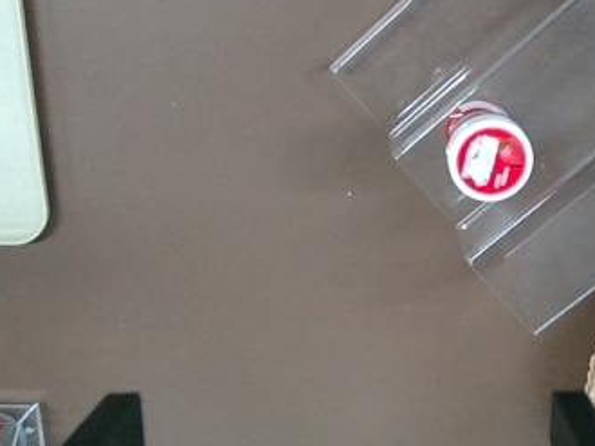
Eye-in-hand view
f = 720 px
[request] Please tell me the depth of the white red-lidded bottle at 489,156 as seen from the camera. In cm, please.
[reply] About 41 centimetres.
